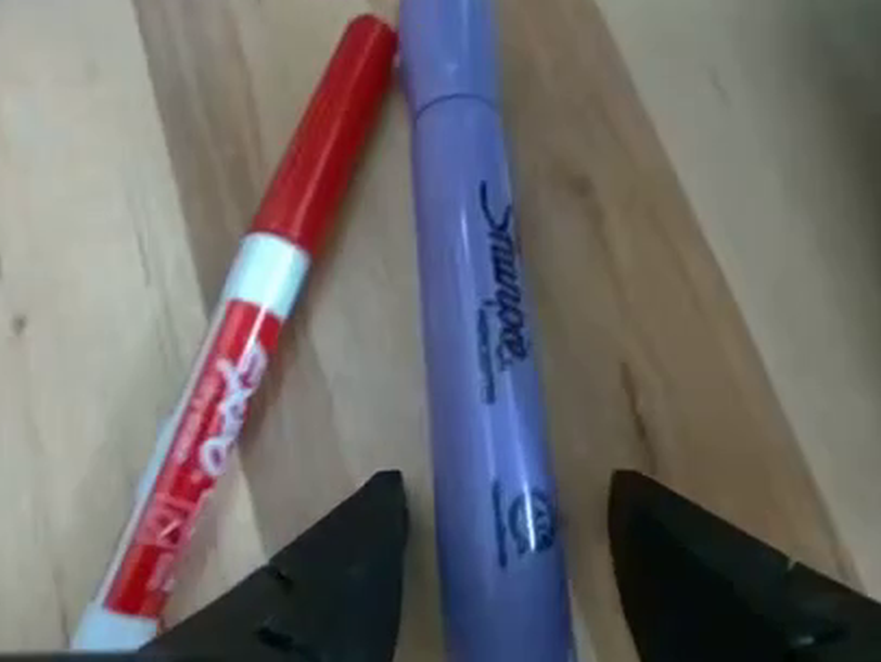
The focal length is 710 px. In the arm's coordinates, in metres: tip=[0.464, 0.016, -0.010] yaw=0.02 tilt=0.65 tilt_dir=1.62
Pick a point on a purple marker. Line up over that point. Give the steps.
Purple marker: pixel (489, 359)
Spot straight below the gripper: (515, 498)
Error right in the picture ≈ -0.004 m
Error up in the picture ≈ 0.015 m
Picture right, in the arm's axes = (cos(yaw), sin(yaw)) = (cos(0.02), sin(0.02)) = (1.000, 0.020)
Picture up, in the arm's axes = (-sin(yaw), cos(yaw)) = (-0.020, 1.000)
Move = error right × picture right + error up × picture up = -0.004 × (1.000, 0.020) + 0.015 × (-0.020, 1.000) = (-0.004, 0.015) m
New position = tip + move = (0.464, 0.016) + (-0.004, 0.015) = (0.460, 0.031) m
Distance to move = √((-0.004)² + 0.015²) = 0.016 m
Lined up to begin with (within 0.02 m)? 0.016 < 0.02, so yes
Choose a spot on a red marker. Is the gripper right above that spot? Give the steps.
Red marker: pixel (228, 402)
Spot straight below the gripper: (515, 498)
Error right in the picture ≈ -0.042 m
Error up in the picture ≈ 0.013 m
Picture right, in the arm's axes = (cos(yaw), sin(yaw)) = (cos(0.02), sin(0.02)) = (1.000, 0.020)
Picture up, in the arm's axes = (-sin(yaw), cos(yaw)) = (-0.020, 1.000)
Move = error right × picture right + error up × picture up = -0.042 × (1.000, 0.020) + 0.013 × (-0.020, 1.000) = (-0.042, 0.012) m
New position = tip + move = (0.464, 0.016) + (-0.042, 0.012) = (0.422, 0.028) m
Distance to move = √((-0.042)² + 0.012²) = 0.044 m
Lined up (within 0.02 m)? 0.044 ≥ 0.02, so no
